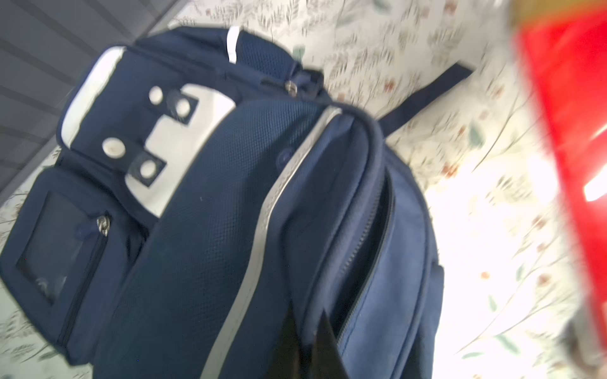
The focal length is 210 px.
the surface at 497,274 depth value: 23.7 centimetres
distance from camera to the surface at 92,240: 18.6 centimetres
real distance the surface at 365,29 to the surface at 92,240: 38.6 centimetres
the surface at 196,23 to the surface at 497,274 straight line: 52.2 centimetres
